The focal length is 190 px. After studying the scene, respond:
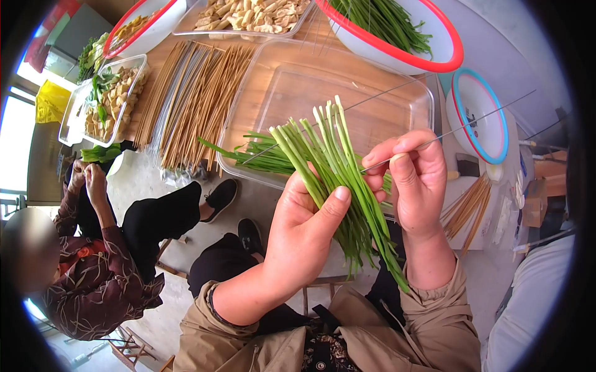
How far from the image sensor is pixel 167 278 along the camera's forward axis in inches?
32.03

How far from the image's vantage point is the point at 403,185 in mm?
148

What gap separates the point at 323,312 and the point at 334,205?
12.17 inches

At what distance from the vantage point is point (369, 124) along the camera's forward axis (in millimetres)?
341

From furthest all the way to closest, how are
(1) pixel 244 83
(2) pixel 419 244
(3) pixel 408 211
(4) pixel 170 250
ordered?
(4) pixel 170 250, (1) pixel 244 83, (2) pixel 419 244, (3) pixel 408 211

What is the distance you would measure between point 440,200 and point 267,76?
1.210ft

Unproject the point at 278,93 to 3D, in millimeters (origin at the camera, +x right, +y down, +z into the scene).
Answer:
(-22, -168, 350)

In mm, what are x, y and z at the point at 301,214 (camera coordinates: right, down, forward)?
(11, 32, 171)

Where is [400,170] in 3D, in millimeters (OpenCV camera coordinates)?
(94, -7, 143)

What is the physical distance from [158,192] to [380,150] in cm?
106.0

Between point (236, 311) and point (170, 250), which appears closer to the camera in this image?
point (236, 311)

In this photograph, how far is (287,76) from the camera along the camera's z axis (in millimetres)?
350

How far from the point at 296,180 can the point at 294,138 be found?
42 millimetres

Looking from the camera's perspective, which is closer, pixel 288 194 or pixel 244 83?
pixel 288 194

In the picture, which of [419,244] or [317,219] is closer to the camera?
[317,219]

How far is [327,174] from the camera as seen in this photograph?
166mm

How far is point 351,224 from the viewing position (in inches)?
7.61

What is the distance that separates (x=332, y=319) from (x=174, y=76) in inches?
25.86

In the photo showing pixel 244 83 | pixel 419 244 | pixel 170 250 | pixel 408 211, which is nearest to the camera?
pixel 408 211

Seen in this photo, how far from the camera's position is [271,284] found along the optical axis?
0.168 meters

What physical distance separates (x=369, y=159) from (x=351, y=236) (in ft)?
0.309

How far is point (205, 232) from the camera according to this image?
0.812m

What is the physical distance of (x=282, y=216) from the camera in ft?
0.570
